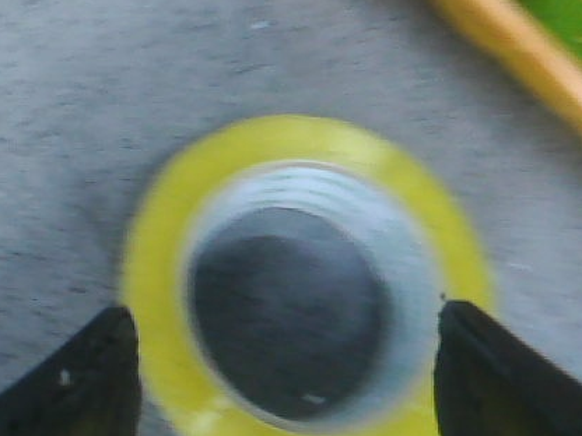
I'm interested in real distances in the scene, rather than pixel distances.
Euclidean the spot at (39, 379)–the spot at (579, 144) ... 26.0 cm
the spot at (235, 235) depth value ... 25.5 cm
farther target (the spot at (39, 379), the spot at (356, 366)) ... the spot at (356, 366)
